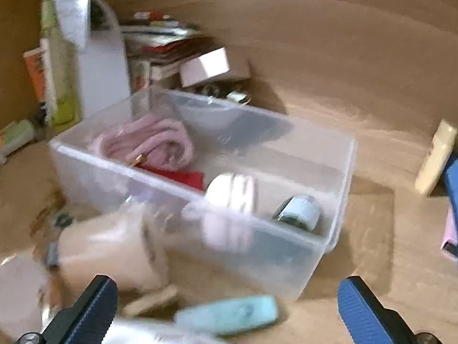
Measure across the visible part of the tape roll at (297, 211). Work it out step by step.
Real span ≈ 3.2 cm
Opposite edges: (284, 204), (321, 219)
Span in pixels = √((321 - 284)² + (219 - 204)²) = 40 px
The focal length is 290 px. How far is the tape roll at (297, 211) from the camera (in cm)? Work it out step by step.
Distance = focal length · real span / span in pixels = 290 · 3.2 / 40 = 23.2 cm
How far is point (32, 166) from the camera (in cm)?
33.4
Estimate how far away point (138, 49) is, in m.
0.32
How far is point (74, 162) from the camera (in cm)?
23.3
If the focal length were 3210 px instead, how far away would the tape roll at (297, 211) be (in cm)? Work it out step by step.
Distance = focal length · real span / span in pixels = 3210 · 3.2 / 40 = 256.8 cm
